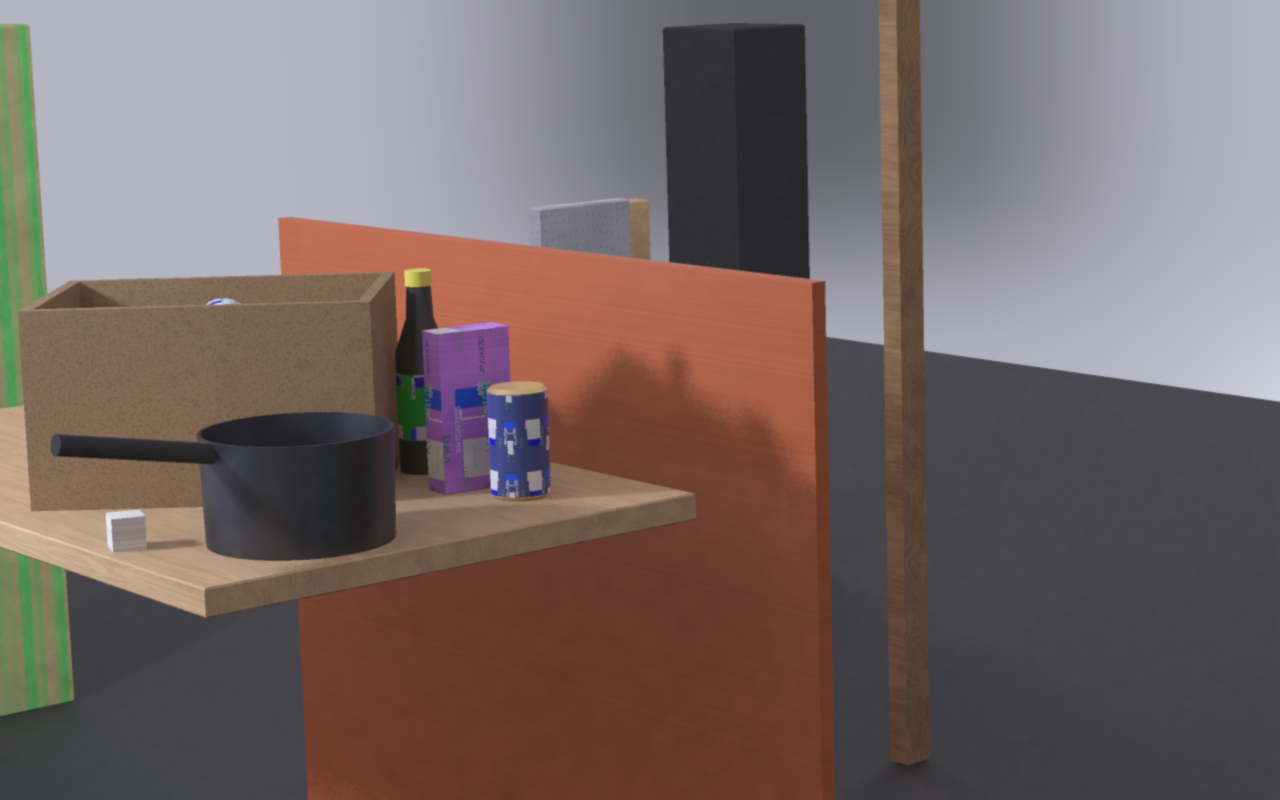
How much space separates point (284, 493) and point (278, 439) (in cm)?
19.3

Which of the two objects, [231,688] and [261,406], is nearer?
[261,406]

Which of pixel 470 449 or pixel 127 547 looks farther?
pixel 470 449

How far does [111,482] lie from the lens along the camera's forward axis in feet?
10.008

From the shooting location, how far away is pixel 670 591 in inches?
133.01

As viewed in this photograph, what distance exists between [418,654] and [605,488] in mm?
832

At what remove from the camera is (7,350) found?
191.62 inches

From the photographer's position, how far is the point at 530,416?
301.6 centimetres

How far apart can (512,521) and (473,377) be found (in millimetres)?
217

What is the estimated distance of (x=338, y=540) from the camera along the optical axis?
2.790m

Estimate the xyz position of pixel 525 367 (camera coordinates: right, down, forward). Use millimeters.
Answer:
(-145, -41, 3553)

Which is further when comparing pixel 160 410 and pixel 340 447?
pixel 160 410

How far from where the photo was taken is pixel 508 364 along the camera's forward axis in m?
3.103

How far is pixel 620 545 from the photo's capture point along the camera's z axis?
344.5cm

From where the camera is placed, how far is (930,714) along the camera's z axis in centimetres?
478.9

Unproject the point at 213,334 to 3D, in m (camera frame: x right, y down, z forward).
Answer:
(-0.459, -0.071, 3.021)

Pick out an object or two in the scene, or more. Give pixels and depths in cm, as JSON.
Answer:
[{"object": "box", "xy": [461, 402], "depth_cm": 307.5}, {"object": "pot", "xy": [279, 482], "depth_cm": 276.6}]

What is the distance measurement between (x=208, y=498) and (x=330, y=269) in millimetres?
1101
